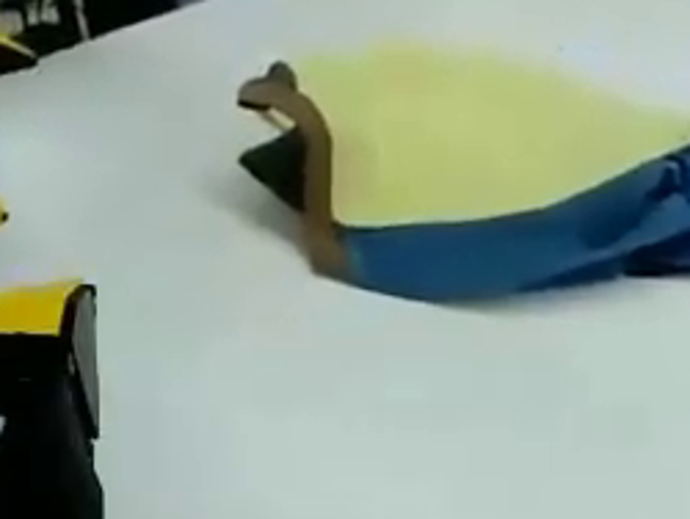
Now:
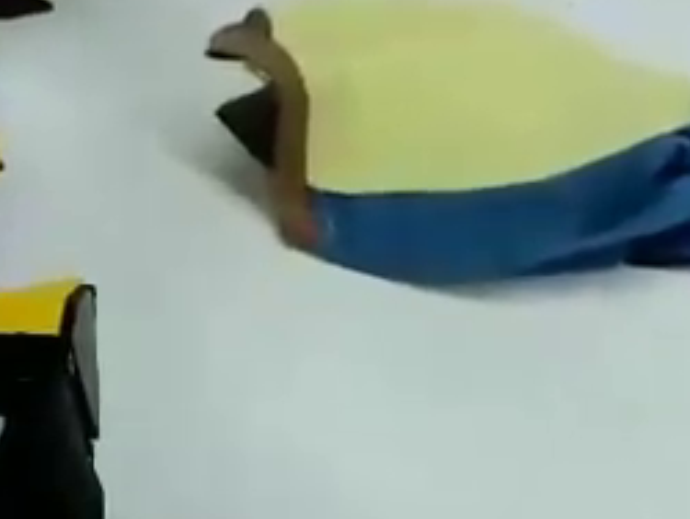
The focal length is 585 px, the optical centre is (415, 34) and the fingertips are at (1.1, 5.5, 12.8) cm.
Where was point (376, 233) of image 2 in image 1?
[396, 259]
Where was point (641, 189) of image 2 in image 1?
[636, 208]
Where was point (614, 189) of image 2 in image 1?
[611, 209]
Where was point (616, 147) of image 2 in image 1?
[611, 174]
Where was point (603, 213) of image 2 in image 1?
[602, 231]
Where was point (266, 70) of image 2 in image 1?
[291, 118]
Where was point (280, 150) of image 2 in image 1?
[307, 191]
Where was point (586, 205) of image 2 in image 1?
[586, 225]
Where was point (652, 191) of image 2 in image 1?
[646, 209]
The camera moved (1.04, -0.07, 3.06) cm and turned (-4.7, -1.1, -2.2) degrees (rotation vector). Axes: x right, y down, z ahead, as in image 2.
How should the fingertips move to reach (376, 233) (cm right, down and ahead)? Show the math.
Same point in image 1: (396, 259)
Lens distortion: too large to triangulate
Depth ≈ 25.8 cm
Right of the camera ≈ -1.8 cm
Down from the camera ≈ 9.2 cm
From the fingertips = (right, down, depth) − fingertips = (-1.8, 9.2, 25.8) − (1.1, 5.5, 12.8) = (-2.9, 3.7, 13.0) cm
Between the fingers? no
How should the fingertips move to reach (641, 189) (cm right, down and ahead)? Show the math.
Same point in image 1: (636, 208)
Lens distortion: too large to triangulate
Depth ≈ 25.5 cm
Right of the camera ≈ 10.7 cm
Down from the camera ≈ 7.3 cm
From the fingertips = (right, down, depth) − fingertips = (10.7, 7.3, 25.5) − (1.1, 5.5, 12.8) = (9.6, 1.8, 12.7) cm
Between the fingers? no
